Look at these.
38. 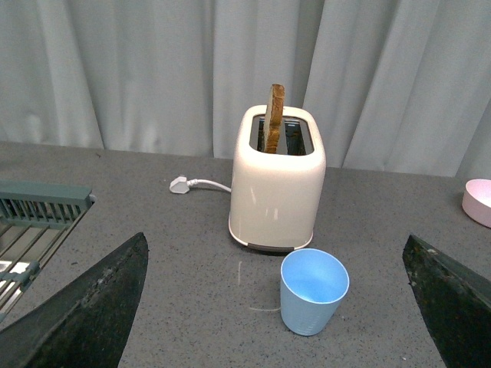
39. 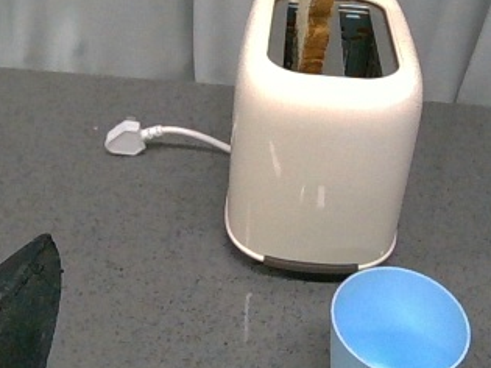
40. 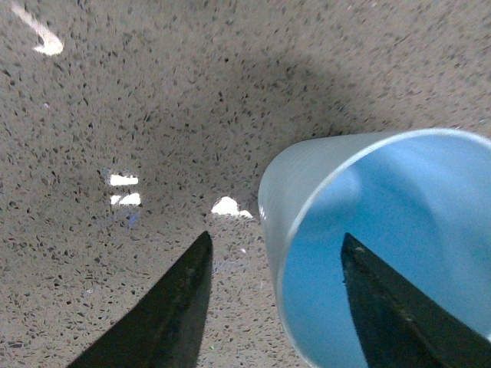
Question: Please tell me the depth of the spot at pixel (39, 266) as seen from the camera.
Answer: 144 millimetres

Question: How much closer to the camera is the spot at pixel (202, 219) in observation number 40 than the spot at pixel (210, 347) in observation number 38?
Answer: 199 millimetres

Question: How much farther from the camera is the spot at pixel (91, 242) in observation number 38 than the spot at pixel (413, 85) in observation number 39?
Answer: 77 millimetres

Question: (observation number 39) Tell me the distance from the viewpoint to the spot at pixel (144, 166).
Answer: 593 millimetres

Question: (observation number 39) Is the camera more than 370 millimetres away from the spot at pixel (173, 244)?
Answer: Yep

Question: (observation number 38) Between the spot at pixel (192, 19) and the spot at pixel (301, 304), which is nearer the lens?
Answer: The spot at pixel (301, 304)

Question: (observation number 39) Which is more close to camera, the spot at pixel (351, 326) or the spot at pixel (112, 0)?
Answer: The spot at pixel (351, 326)

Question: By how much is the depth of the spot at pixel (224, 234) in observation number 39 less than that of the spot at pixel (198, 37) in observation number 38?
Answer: 79 millimetres

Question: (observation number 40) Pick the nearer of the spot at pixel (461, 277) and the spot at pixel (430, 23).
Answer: The spot at pixel (461, 277)

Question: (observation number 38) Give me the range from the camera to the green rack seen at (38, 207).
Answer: 596 millimetres

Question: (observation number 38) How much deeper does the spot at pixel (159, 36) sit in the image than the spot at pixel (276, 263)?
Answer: 130 millimetres

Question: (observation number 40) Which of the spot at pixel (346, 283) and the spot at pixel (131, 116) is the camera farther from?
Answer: The spot at pixel (131, 116)

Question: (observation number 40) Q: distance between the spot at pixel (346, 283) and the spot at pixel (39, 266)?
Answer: 138 millimetres

